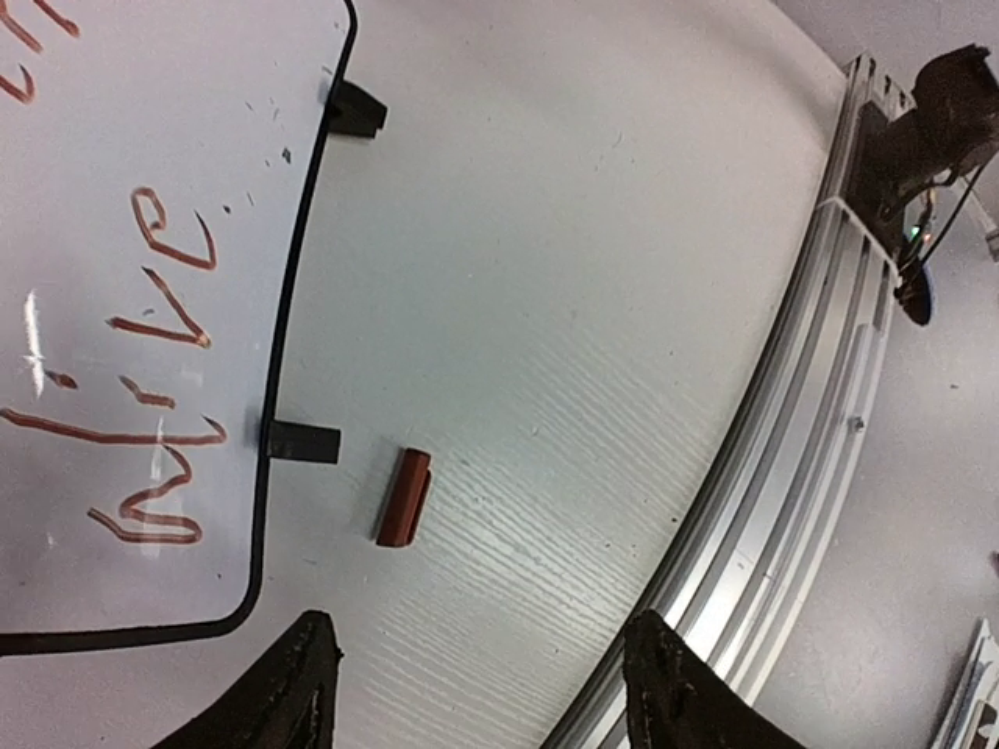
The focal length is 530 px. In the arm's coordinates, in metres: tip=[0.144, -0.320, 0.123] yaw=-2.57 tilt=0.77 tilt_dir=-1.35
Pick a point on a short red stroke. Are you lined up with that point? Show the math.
Short red stroke: pixel (130, 511)
Spot straight below the gripper: (394, 567)
Gap right in the image ≈ -0.087 m
Gap up in the image ≈ 0.018 m
Image right, in the arm's axes = (cos(yaw), sin(yaw)) = (cos(-2.57), sin(-2.57)) = (-0.841, -0.541)
Image up, in the arm's axes = (-sin(yaw), cos(yaw)) = (0.541, -0.841)
Move = gap right · image right + gap up · image up = -0.087 · (-0.841, -0.541) + 0.018 · (0.541, -0.841) = (0.083, 0.032) m
Target = tip + move = (0.144, -0.320) + (0.083, 0.032) = (0.227, -0.288) m
Length of the move = √(0.083² + 0.032²) = 0.089 m
Lined up (within 0.02 m)? 0.089 ≥ 0.02, so no
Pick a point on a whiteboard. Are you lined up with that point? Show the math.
Whiteboard: pixel (161, 147)
Spot straight below the gripper: (394, 567)
Gap right in the image ≈ -0.095 m
Gap up in the image ≈ 0.126 m
Image right, in the arm's axes = (cos(yaw), sin(yaw)) = (cos(-2.57), sin(-2.57)) = (-0.841, -0.541)
Image up, in the arm's axes = (-sin(yaw), cos(yaw)) = (0.541, -0.841)
Move = gap right · image right + gap up · image up = -0.095 · (-0.841, -0.541) + 0.126 · (0.541, -0.841) = (0.148, -0.055) m
Target = tip + move = (0.144, -0.320) + (0.148, -0.055) = (0.292, -0.375) m
Length of the move = √(0.148² + (-0.055)²) = 0.158 m
Lined up (within 0.02 m)? 0.158 ≥ 0.02, so no
